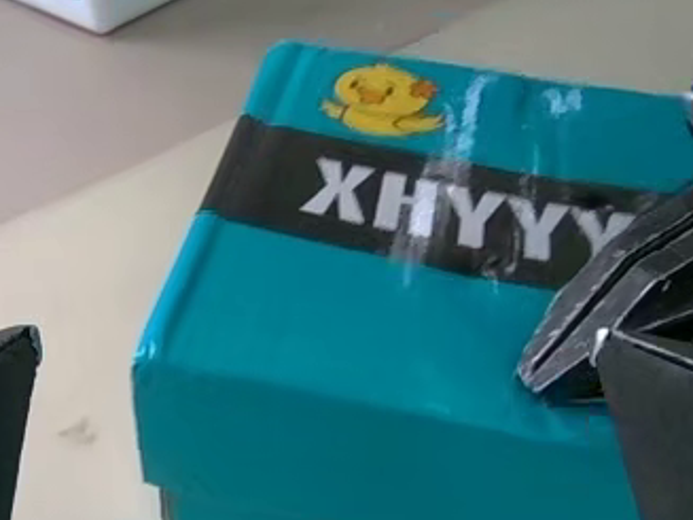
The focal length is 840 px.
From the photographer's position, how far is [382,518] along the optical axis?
0.156m

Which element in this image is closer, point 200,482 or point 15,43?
point 200,482

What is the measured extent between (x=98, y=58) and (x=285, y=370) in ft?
0.837

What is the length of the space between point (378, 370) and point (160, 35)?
0.275m

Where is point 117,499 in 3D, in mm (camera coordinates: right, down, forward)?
(-55, 58, 192)

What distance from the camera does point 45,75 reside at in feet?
1.109

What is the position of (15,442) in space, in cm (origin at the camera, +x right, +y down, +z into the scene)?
(-3.8, 2.1, 9.0)

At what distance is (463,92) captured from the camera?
0.216 m

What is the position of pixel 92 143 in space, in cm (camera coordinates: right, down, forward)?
(-9.5, -4.3, 30.4)

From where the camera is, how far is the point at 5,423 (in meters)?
0.086

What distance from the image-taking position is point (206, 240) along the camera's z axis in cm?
16.4

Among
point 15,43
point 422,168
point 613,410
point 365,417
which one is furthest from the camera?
point 15,43

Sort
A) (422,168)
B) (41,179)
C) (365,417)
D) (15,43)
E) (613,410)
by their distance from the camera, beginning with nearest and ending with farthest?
(613,410) → (365,417) → (422,168) → (41,179) → (15,43)

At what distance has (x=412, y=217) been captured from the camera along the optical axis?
0.580ft

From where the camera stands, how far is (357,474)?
14.8 cm

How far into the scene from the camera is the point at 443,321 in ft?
0.503

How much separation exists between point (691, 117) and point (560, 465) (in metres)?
0.099

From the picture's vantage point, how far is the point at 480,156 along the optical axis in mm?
196

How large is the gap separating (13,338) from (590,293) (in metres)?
0.098

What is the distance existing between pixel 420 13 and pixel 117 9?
144 millimetres

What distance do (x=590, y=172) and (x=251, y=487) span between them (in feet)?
0.337

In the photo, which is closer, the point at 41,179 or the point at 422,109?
the point at 422,109

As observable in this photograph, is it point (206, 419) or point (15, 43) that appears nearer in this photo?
point (206, 419)
